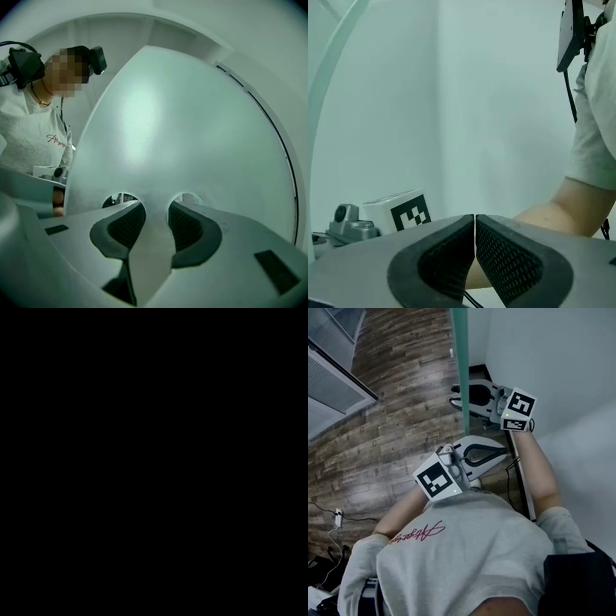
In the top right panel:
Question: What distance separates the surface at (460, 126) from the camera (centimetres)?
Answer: ~46.4 centimetres

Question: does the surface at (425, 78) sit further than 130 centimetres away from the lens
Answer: no

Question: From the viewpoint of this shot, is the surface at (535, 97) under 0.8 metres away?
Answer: yes

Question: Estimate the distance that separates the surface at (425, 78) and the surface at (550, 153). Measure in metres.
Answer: ~0.506 metres

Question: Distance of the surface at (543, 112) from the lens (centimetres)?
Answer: ~46.6 centimetres

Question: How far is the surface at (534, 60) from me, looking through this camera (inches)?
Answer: ~20.1 inches

